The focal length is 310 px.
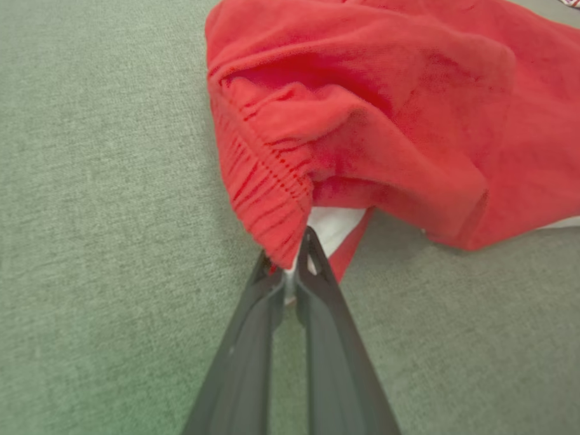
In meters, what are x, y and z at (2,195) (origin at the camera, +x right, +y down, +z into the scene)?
(-0.114, -0.009, 0.116)

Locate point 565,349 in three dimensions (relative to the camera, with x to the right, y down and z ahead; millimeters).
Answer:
(111, 53, 118)

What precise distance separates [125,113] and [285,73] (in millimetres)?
91

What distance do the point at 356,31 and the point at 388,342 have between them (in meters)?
0.11

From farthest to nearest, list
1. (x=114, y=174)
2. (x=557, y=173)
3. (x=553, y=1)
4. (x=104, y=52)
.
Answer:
(x=553, y=1), (x=104, y=52), (x=557, y=173), (x=114, y=174)

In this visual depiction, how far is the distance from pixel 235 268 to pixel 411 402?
0.08 metres

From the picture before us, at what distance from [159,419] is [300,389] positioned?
0.138 ft

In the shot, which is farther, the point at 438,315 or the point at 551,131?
the point at 551,131

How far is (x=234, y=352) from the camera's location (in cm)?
6.2

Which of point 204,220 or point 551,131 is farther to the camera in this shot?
point 551,131

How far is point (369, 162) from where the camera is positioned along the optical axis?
98 mm

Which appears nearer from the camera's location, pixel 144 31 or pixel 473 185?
pixel 473 185

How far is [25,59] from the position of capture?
0.17 metres

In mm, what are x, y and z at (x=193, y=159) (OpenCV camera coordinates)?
(-43, -26, 136)

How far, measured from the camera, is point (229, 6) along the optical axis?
10.9cm

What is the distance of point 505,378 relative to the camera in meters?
0.11

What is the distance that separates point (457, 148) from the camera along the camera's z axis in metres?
0.14

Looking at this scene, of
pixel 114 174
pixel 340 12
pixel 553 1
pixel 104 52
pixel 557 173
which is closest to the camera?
pixel 340 12

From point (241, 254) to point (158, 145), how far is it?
0.216 feet

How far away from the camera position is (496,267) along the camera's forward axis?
130 millimetres

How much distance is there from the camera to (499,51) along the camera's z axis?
129mm

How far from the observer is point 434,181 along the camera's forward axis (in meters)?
0.10
